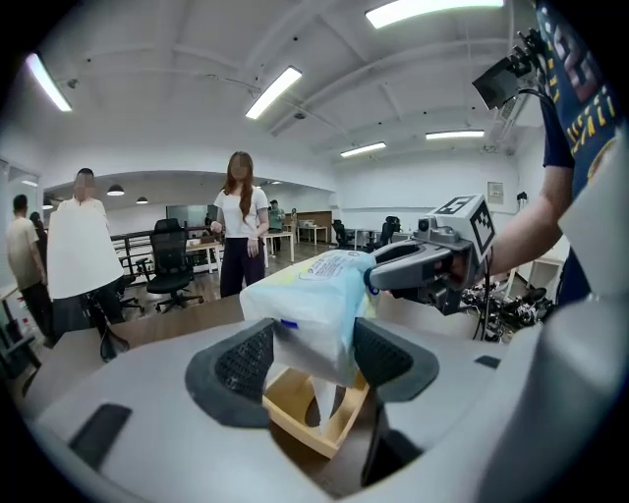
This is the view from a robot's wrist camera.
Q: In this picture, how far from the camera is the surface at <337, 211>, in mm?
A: Looks like 5456mm.
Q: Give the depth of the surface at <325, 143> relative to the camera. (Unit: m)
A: Roughly 3.873m.
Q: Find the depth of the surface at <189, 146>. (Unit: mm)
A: Somewhere near 2060mm.
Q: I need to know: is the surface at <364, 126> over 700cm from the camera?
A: No
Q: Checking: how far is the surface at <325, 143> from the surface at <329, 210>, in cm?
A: 234.9cm or so.
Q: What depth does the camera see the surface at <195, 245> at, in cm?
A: It's about 178.8cm away.
